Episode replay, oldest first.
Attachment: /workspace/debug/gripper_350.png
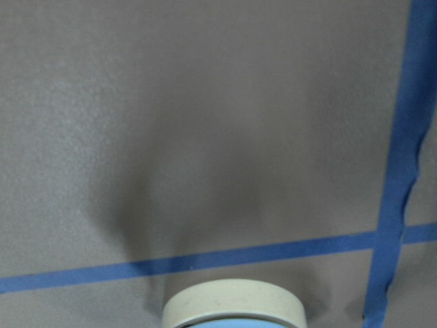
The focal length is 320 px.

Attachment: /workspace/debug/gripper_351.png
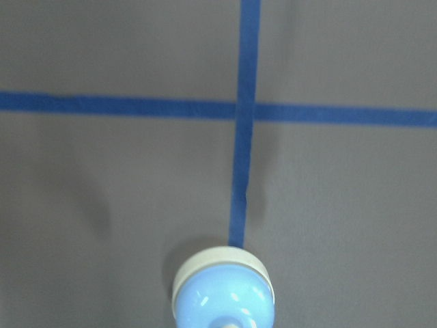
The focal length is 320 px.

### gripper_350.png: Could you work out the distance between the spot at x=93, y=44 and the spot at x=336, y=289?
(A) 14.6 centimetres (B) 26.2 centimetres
(A) 14.6 centimetres

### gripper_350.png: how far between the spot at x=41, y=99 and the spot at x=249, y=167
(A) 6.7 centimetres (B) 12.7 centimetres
(A) 6.7 centimetres

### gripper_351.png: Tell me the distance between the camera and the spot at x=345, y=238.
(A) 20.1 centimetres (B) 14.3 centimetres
(A) 20.1 centimetres

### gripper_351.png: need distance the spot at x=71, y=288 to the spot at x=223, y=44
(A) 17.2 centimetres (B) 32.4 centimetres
(A) 17.2 centimetres

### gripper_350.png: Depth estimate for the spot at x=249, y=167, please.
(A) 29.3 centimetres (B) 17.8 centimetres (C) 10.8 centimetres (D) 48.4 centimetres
(C) 10.8 centimetres

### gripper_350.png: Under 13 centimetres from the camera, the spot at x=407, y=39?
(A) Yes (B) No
(A) Yes

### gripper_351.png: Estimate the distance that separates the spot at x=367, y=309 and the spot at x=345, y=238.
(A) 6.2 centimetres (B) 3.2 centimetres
(A) 6.2 centimetres

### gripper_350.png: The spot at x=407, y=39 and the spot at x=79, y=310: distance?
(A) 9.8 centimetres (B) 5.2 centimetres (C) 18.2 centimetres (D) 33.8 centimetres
(C) 18.2 centimetres

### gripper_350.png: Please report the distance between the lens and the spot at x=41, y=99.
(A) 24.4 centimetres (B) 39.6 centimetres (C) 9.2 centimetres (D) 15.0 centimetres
(C) 9.2 centimetres

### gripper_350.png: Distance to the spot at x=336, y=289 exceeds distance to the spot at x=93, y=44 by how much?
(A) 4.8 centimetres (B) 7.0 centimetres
(B) 7.0 centimetres

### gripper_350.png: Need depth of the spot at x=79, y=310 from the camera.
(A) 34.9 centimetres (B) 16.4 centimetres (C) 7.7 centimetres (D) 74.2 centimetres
(B) 16.4 centimetres

